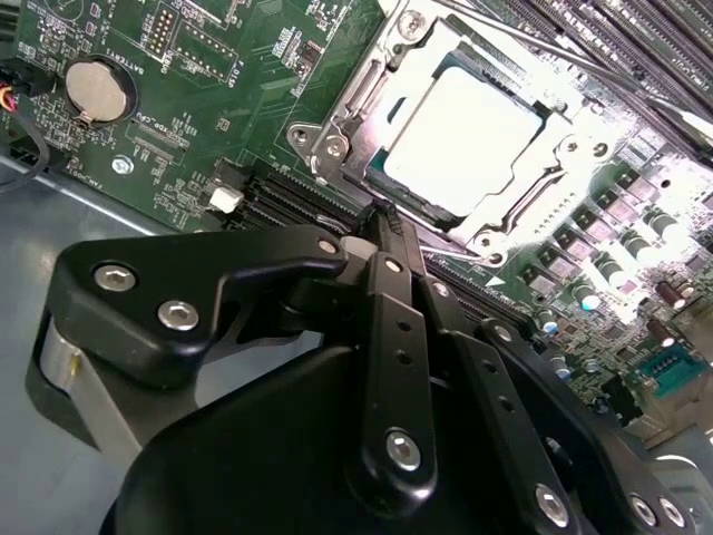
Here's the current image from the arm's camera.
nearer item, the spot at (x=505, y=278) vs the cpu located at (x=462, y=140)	The cpu located at (x=462, y=140).
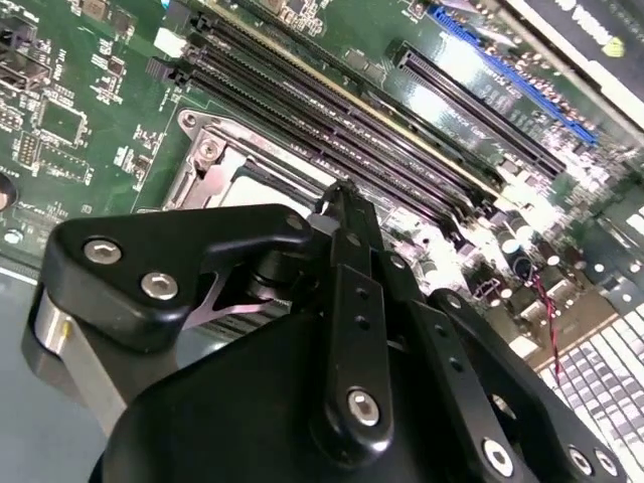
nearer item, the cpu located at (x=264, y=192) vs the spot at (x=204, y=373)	The spot at (x=204, y=373).
